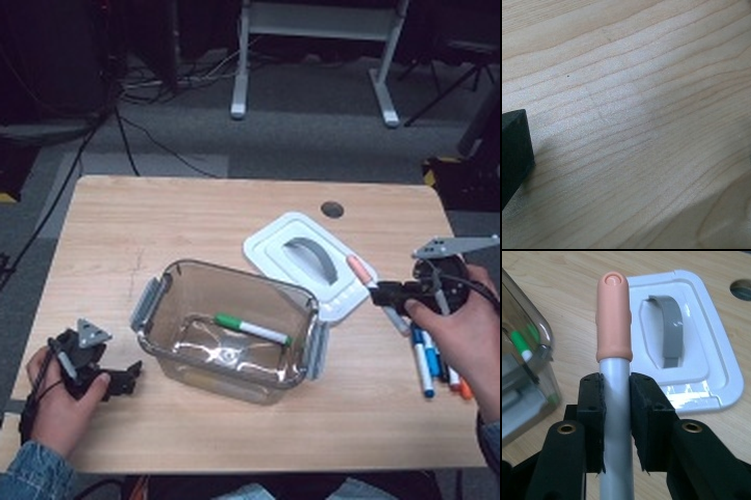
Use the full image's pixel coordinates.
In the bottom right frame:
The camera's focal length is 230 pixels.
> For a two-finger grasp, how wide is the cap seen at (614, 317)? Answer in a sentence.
The cap seen at (614, 317) measures 1.8 centimeters across.
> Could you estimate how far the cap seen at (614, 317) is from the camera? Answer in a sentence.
The cap seen at (614, 317) lies at roughly 11.1 centimeters from the camera.
